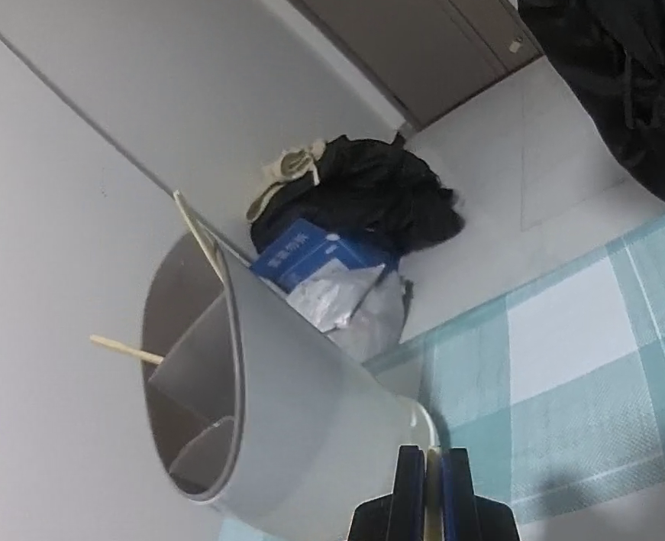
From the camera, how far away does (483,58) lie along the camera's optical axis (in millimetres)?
2184

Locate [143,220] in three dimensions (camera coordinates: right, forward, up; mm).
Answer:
(-556, 1301, 158)

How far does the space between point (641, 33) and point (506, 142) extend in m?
1.422

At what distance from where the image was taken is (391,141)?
8.155ft

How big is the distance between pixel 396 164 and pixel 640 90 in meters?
1.048

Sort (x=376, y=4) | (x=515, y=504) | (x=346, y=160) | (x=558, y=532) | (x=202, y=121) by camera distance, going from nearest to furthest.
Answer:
1. (x=558, y=532)
2. (x=515, y=504)
3. (x=346, y=160)
4. (x=202, y=121)
5. (x=376, y=4)

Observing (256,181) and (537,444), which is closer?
(537,444)

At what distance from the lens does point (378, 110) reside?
251.4 cm

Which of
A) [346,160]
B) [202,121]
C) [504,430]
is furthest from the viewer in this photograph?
[202,121]

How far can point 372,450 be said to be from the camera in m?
0.212

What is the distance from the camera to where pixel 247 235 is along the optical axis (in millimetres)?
1542

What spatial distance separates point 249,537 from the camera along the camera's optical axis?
1.099 ft

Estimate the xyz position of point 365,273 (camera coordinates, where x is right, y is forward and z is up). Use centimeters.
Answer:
(9.1, 131.5, -0.8)

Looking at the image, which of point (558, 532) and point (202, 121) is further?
point (202, 121)

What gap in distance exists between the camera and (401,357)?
0.342 m

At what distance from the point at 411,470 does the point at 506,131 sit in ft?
5.780

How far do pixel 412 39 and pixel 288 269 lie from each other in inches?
60.27

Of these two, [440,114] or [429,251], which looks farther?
[440,114]

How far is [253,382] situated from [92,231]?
118.2cm

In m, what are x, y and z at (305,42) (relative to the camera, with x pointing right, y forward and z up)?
(-0.199, 2.337, 1.226)

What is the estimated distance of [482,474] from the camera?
0.211 metres

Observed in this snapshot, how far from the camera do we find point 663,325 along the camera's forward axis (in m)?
0.179

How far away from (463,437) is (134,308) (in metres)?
1.110
